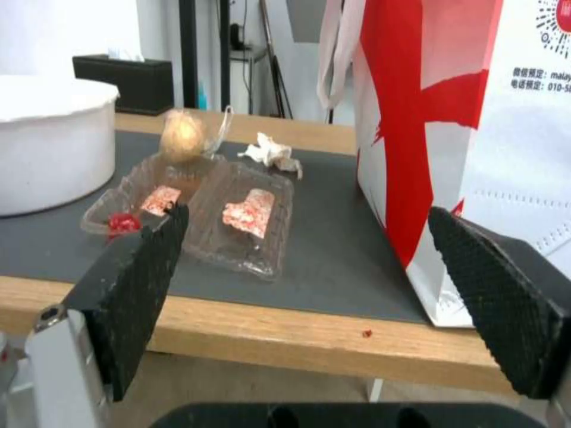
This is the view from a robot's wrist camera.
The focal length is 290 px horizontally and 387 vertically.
depth from camera for the surface at (x=367, y=75)
Answer in centimeters.
Maybe 34.1 centimetres.
Quick one: depth of the surface at (x=285, y=46)? Answer in centimeters.
That's 284.5 centimetres.
Report the depth value at the surface at (x=423, y=23). Answer in centimeters.
Roughly 24.6 centimetres.
Tell me the distance between the surface at (x=285, y=46) and the surface at (x=344, y=298). Answer in centimeters.
Around 285.9 centimetres.
which is deeper the surface at (x=137, y=143) or the surface at (x=417, y=139)
Looks like the surface at (x=137, y=143).
distance camera the surface at (x=344, y=298)
Answer in centimeters.
About 29.0 centimetres.
The surface at (x=185, y=282) is how far from the camera? Answer in centimeters.
The camera is 28.9 centimetres from the surface at (x=185, y=282).
Give me the direct distance from the surface at (x=367, y=75) to the surface at (x=137, y=143). Answer in centimeters.
Roughly 46.0 centimetres in a straight line.
